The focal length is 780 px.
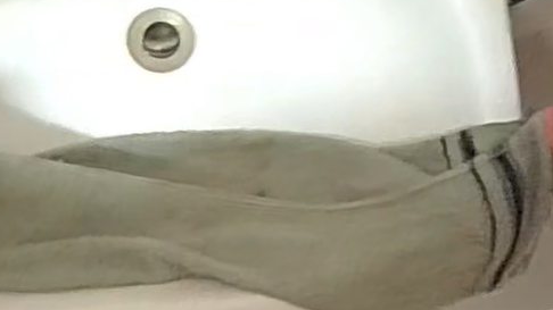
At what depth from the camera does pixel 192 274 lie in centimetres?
59.4

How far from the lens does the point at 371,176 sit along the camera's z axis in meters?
0.660

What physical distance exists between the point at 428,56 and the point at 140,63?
0.269m

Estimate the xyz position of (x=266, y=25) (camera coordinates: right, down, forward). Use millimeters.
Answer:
(-9, -118, 698)

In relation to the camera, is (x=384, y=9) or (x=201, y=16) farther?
(x=201, y=16)

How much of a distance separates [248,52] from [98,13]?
5.70 inches

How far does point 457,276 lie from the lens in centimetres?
57.9

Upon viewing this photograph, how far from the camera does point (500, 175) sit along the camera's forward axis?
0.595 metres

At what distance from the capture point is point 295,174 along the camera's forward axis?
683mm

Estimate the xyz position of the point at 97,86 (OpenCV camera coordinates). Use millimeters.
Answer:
(-169, -64, 724)

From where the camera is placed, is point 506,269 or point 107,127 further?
point 107,127

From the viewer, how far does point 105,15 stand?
2.333 ft

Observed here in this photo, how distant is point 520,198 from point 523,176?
0.65 inches

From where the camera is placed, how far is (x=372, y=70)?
0.667 m

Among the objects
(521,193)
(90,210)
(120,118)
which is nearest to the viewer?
(521,193)

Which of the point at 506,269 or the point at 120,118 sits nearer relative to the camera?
the point at 506,269

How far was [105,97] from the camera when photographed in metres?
0.727

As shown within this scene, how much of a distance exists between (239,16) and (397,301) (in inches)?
11.53

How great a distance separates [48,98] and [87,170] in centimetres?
10.0

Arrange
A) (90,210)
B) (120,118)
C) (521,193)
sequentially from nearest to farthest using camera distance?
1. (521,193)
2. (90,210)
3. (120,118)

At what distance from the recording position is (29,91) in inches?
27.81

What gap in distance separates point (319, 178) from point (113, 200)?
0.178 metres

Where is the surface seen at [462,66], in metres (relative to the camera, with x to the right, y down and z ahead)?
(0.147, -0.070, 0.616)
